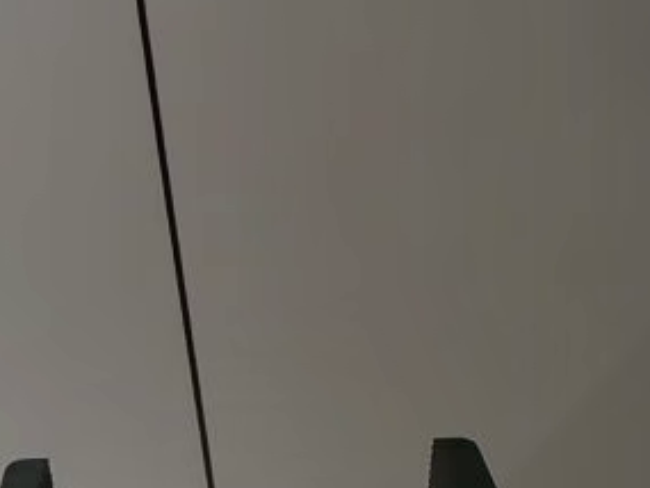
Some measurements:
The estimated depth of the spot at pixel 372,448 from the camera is 55.1 centimeters.
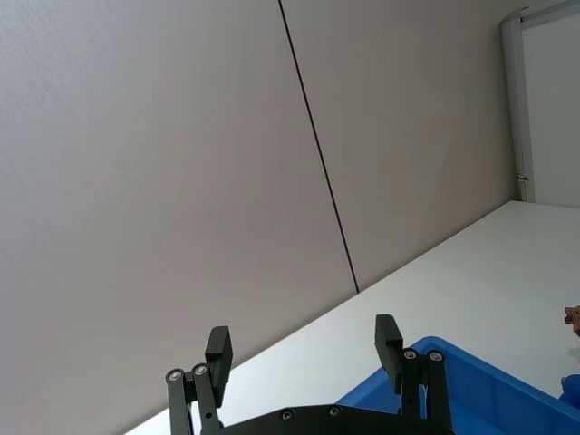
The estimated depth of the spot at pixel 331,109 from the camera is 54.0 centimeters.
